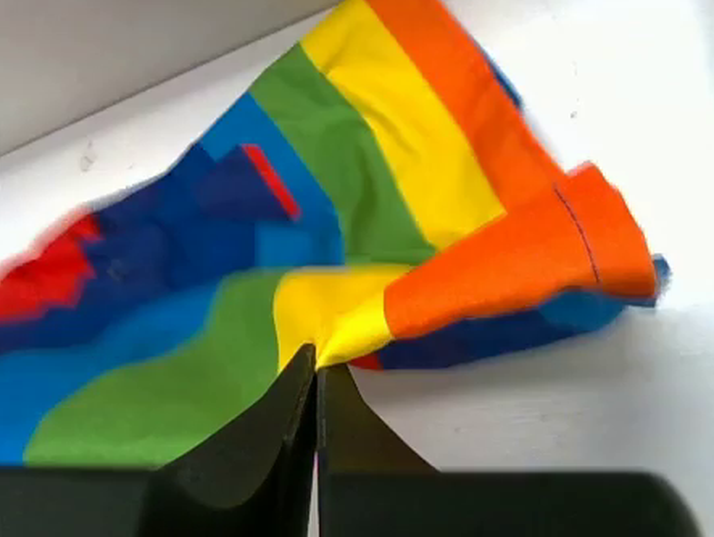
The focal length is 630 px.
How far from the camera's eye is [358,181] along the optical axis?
0.550m

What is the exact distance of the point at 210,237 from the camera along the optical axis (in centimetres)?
59.0

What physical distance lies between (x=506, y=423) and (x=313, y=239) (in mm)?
223

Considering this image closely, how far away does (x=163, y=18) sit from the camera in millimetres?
579

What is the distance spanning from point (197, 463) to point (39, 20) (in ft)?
1.951

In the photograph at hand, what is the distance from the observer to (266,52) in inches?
24.72

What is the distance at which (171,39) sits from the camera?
1.996 feet

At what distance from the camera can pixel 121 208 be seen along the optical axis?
25.19 inches

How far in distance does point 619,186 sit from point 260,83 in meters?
0.346

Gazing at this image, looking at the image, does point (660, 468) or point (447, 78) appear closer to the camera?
point (660, 468)

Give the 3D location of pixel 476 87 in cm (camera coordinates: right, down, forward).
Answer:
(9.7, -14.6, 51.9)

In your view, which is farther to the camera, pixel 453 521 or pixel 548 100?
pixel 548 100

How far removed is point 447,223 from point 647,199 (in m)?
0.147

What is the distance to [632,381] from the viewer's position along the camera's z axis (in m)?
0.444

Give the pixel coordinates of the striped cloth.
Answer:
(232, 312)

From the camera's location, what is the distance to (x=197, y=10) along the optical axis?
0.573 m

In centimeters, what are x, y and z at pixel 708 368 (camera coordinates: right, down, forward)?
(23.8, 6.8, 42.6)
